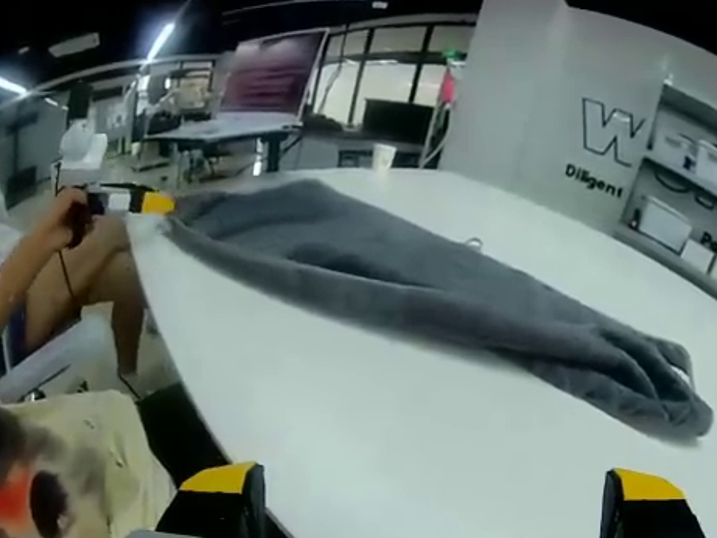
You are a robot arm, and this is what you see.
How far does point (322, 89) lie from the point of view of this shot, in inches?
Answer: About 182.3 inches.
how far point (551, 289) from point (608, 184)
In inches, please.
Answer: About 95.8 inches.
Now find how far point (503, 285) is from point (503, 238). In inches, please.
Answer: About 8.8 inches.
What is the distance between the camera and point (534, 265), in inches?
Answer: About 17.8 inches.
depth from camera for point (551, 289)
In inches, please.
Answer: About 14.3 inches.
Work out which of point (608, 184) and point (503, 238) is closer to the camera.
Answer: Point (503, 238).
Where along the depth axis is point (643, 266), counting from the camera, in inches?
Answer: About 25.2 inches.
